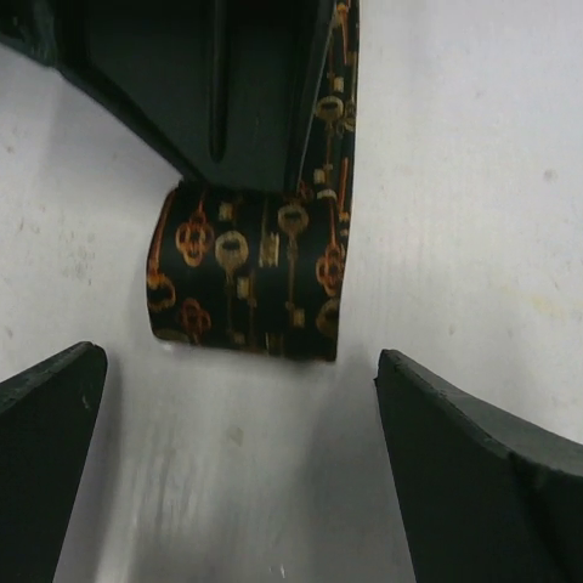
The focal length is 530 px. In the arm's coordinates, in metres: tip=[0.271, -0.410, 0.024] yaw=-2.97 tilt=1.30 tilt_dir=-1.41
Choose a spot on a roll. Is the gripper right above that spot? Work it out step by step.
Roll: at (249, 279)
Going straight down, the gripper lands at: (238, 368)
Offset right in the picture ≈ 0.004 m
Offset up in the picture ≈ 0.016 m
Picture right, in the arm's axes = (cos(yaw), sin(yaw)) = (cos(-2.97), sin(-2.97)) = (-0.985, -0.171)
Picture up, in the arm's axes = (-sin(yaw), cos(yaw)) = (0.171, -0.985)
Move = offset right · picture right + offset up · picture up = 0.004 · (-0.985, -0.171) + 0.016 · (0.171, -0.985) = (-0.001, -0.016) m
Goal = tip + move = (0.271, -0.410) + (-0.001, -0.016) = (0.270, -0.426) m
Length of the move = √((-0.001)² + (-0.016)²) = 0.016 m
Lined up (within 0.02 m)? 0.016 < 0.02, so yes
